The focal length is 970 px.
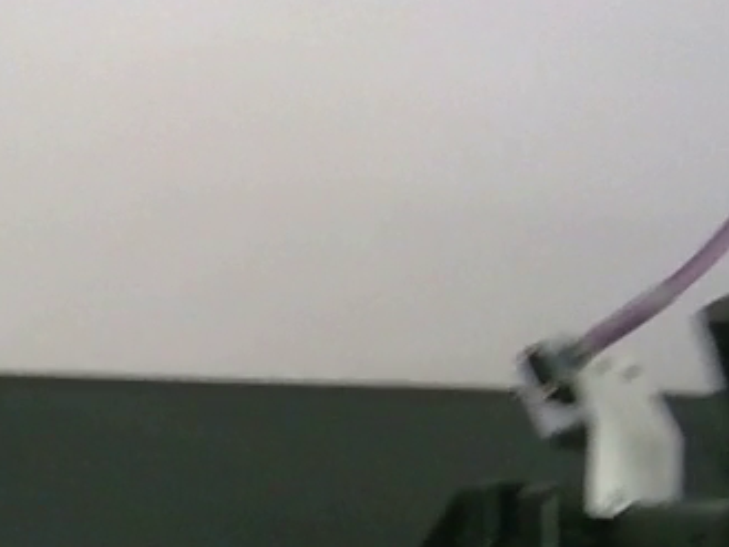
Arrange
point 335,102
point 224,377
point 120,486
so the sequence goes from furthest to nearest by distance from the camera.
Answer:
point 224,377, point 335,102, point 120,486

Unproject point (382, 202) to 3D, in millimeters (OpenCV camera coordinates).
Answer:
(9, -48, 696)

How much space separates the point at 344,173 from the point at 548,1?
6.45 inches

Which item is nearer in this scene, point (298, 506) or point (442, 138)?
point (298, 506)

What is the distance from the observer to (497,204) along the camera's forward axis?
29.07 inches

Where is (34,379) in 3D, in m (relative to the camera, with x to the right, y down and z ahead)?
(-0.220, 0.070, 0.618)

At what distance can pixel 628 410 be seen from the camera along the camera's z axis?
38.2 cm

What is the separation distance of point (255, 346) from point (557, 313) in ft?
0.823

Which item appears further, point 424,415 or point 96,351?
point 424,415

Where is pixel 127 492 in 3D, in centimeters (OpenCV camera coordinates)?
(-14.0, 13.0, 55.2)

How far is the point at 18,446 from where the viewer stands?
554 mm

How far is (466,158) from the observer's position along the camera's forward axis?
27.77 inches

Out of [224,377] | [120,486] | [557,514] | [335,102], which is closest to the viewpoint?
[557,514]

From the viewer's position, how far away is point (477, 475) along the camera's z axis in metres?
0.688

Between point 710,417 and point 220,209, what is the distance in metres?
0.485

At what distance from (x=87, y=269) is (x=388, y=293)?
0.756ft

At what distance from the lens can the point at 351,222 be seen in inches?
27.33

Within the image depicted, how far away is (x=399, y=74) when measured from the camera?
0.649 meters

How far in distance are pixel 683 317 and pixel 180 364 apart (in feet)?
1.431

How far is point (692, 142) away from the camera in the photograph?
77.9 centimetres

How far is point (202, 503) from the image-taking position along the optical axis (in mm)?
567

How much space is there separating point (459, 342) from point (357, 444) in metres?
0.157

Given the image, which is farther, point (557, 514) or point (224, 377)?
point (224, 377)
